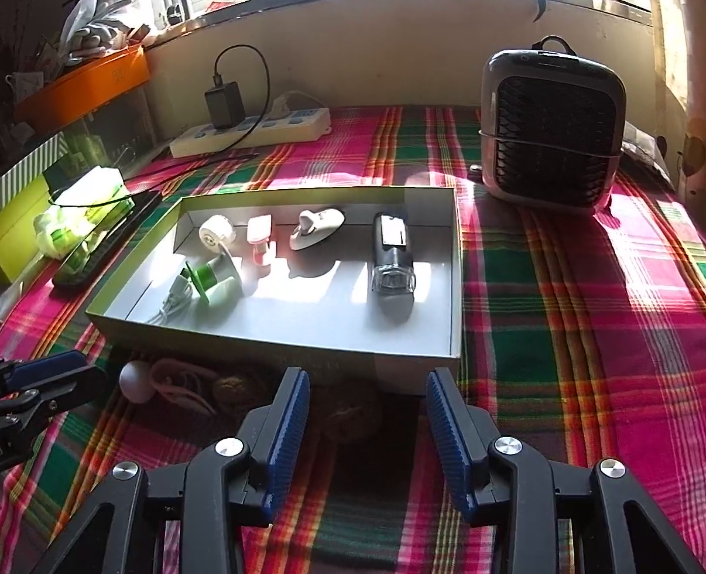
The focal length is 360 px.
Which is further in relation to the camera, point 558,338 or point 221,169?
point 221,169

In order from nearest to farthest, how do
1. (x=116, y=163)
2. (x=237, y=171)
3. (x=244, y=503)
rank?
(x=244, y=503), (x=237, y=171), (x=116, y=163)

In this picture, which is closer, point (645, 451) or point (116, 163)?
point (645, 451)

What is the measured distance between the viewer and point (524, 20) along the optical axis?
14.90 inches

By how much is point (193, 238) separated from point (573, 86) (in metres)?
0.341

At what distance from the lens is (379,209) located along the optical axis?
0.890ft

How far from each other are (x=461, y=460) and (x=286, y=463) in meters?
0.043

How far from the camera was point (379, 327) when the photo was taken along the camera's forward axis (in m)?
0.211

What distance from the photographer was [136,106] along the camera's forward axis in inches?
20.46

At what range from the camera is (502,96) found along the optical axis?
0.224 m

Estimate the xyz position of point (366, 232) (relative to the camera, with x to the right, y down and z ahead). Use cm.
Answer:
(1.0, -4.2, 27.7)

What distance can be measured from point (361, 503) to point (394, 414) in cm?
4.8

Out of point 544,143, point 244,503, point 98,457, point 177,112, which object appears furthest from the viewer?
point 177,112

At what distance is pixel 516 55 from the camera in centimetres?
20.6

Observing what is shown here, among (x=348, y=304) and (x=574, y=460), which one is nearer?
(x=574, y=460)

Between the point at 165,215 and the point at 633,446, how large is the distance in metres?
0.373

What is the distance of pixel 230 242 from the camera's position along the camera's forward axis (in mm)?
285

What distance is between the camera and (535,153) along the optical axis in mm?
240

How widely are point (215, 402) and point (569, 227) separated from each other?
0.952 ft

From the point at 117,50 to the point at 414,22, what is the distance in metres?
0.479

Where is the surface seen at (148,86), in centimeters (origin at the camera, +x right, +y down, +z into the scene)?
(-40.4, -39.1, 54.1)

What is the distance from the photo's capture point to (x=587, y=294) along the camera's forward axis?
0.206 m

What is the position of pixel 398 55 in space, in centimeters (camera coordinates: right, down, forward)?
(6.7, -35.7, 46.9)
